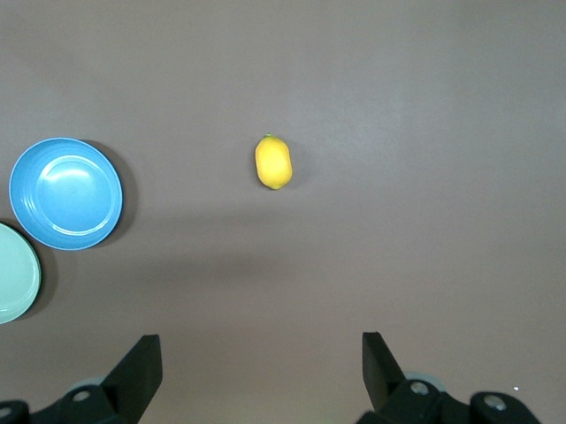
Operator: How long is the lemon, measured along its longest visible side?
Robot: 9.3 centimeters.
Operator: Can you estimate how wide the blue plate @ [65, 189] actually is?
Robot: 19.4 centimeters.
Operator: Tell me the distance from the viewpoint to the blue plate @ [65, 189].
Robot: 61.7 centimeters.
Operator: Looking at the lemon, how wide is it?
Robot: 5.6 centimeters.
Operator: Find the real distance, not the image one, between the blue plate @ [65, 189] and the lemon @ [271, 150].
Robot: 38.7 centimeters.
